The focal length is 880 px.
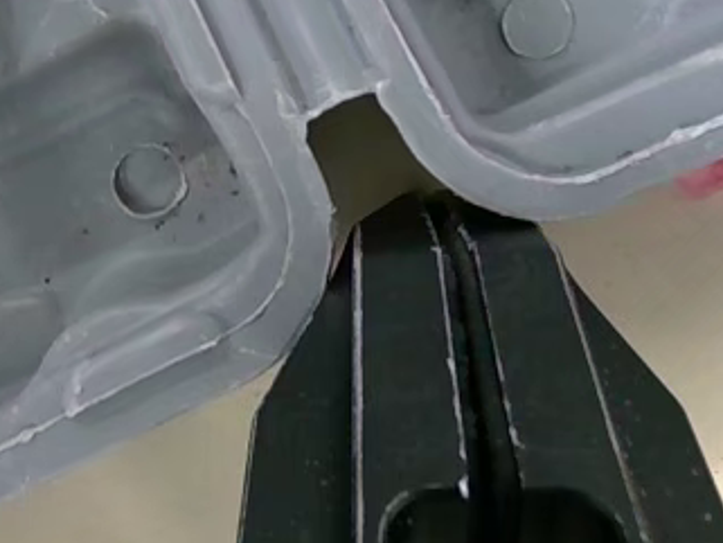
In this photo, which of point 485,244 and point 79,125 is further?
point 79,125

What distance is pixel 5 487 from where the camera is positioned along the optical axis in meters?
0.086

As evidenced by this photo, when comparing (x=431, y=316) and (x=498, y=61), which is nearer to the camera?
(x=431, y=316)

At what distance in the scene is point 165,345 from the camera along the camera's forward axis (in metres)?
0.084

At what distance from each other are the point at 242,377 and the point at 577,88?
4.7cm

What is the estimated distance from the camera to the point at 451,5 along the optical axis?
9.3 cm

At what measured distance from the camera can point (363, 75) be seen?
7.9 cm

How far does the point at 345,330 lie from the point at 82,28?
0.049 m

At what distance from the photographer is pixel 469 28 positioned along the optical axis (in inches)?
3.71

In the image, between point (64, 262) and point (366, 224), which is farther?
point (64, 262)

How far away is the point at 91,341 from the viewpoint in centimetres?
8.8

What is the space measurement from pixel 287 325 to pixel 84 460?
0.025 m

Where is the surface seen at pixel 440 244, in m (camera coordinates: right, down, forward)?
(0.007, -0.003, 0.081)

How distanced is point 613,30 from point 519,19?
0.011 m

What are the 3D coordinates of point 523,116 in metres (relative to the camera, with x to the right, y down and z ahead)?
(0.017, -0.016, 0.091)

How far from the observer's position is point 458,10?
0.094 meters

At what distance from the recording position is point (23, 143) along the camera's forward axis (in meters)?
0.101

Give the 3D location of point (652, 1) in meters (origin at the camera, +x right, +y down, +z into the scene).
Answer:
(0.032, -0.030, 0.096)

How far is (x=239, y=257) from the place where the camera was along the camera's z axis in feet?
0.277
